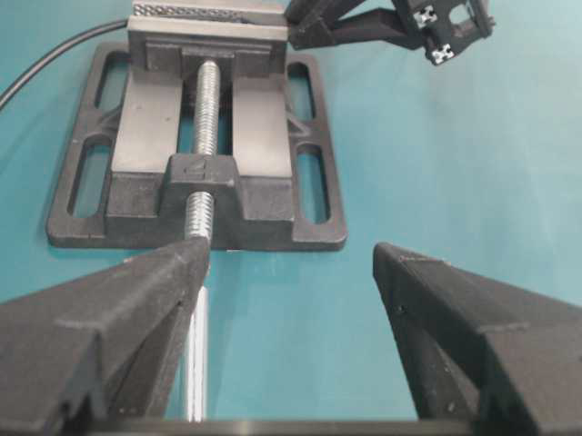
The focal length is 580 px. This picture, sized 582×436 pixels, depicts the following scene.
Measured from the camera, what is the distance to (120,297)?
0.11m

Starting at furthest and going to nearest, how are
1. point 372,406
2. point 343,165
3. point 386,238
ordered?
1. point 343,165
2. point 386,238
3. point 372,406

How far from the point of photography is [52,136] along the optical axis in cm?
38.4

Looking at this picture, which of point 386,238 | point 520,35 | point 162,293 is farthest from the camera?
point 520,35

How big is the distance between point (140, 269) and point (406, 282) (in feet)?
0.20

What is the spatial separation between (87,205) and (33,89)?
12.1 centimetres

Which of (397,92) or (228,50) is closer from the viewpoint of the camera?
(228,50)

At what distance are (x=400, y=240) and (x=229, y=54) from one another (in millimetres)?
164

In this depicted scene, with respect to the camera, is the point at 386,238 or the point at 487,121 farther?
the point at 487,121

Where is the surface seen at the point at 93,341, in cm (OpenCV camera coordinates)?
(-3.0, 2.0, 9.2)

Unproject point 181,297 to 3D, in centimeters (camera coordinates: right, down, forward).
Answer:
(-2.6, 2.1, 14.9)

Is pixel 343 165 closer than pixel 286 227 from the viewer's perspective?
No

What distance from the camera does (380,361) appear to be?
30.2cm

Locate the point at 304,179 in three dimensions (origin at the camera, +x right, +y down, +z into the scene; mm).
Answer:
(15, -23, 381)

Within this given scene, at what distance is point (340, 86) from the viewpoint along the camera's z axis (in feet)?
1.48

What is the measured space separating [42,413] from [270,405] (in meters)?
0.21

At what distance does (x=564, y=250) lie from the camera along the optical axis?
1.198ft

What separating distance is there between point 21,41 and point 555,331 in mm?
457

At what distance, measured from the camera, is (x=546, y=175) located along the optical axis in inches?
16.11

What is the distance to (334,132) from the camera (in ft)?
1.36

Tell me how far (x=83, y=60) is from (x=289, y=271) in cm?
24.1

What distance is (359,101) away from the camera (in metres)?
0.44

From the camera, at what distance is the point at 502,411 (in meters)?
0.09
